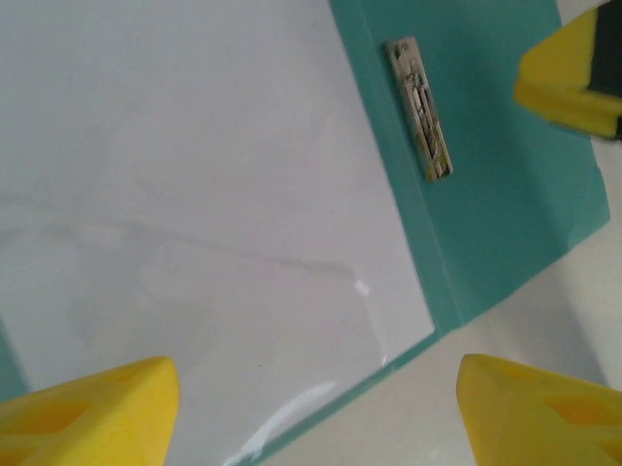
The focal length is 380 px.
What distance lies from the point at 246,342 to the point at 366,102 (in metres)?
0.16

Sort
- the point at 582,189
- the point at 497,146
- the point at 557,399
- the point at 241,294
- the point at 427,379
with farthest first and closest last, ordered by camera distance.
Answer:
the point at 582,189
the point at 497,146
the point at 427,379
the point at 241,294
the point at 557,399

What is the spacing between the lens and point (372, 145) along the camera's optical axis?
0.24m

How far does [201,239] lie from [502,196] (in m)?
0.23

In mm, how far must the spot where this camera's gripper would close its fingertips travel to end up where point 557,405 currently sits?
50

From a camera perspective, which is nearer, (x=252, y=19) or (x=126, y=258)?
(x=126, y=258)

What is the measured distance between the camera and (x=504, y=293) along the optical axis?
0.971ft

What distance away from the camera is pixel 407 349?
25.1 centimetres

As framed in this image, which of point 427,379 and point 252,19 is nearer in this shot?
point 252,19

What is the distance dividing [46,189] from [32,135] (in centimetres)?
2.4

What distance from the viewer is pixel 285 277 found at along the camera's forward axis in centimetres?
21.4

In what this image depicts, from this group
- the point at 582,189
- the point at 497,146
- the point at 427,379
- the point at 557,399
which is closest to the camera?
the point at 557,399

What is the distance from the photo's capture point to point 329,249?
0.23 m

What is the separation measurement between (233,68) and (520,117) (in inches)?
9.50

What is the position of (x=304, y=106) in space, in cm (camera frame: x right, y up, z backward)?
(-0.4, 7.4, -22.4)

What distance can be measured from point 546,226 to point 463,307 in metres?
0.12

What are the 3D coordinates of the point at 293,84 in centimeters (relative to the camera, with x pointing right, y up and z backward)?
(-1.0, 8.6, -22.1)

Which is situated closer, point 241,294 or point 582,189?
point 241,294

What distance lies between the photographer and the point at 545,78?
0.19m

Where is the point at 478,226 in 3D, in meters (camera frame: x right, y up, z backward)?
(0.125, 0.004, -0.285)

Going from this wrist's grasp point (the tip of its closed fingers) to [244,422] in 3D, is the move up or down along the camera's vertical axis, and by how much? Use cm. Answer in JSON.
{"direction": "down", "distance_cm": 6.5}

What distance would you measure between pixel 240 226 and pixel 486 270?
19.2 cm

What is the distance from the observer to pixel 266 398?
20.6 cm

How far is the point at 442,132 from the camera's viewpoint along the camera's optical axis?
0.894ft

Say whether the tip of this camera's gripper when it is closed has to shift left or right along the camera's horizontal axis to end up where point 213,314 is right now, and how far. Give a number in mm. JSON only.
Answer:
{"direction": "left", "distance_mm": 52}

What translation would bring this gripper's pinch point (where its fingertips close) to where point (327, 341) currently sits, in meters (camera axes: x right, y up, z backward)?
(0.008, -0.029, -0.131)

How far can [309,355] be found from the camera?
0.22 m
